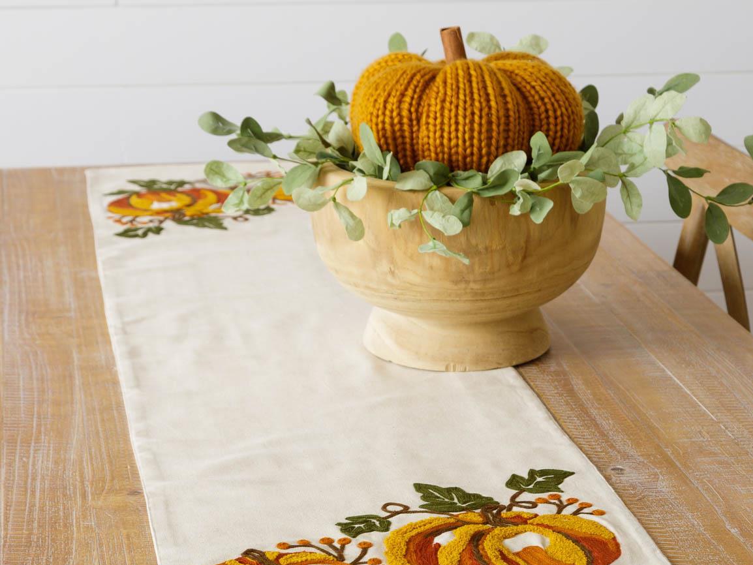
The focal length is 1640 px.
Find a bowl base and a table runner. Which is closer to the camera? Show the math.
Bowl base: at (456, 340), depth ≈ 157.1 cm
Table runner: at (352, 476), depth ≈ 136.7 cm
Comparison: 136.7 < 157.1
Closer to the camera: table runner
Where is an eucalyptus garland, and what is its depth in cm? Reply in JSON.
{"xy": [507, 173], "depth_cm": 142.2}
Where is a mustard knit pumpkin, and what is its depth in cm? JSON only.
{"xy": [464, 107], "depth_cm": 144.5}
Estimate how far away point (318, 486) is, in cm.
135.2
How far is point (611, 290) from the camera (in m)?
1.813
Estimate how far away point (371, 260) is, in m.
1.507
